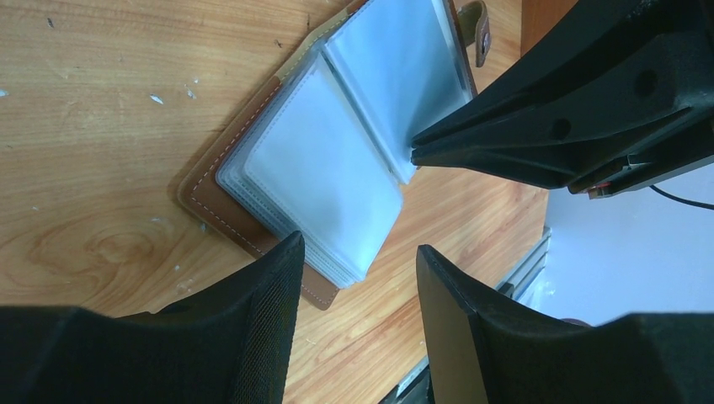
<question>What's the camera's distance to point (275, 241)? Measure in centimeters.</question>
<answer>15 centimeters.</answer>
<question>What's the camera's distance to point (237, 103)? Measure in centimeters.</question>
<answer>13 centimeters.</answer>
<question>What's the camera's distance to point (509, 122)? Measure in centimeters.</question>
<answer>15 centimeters.</answer>
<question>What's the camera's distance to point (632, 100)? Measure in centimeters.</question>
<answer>11 centimeters.</answer>
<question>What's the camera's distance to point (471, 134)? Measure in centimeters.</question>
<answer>17 centimeters.</answer>
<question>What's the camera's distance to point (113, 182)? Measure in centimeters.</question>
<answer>11 centimeters.</answer>
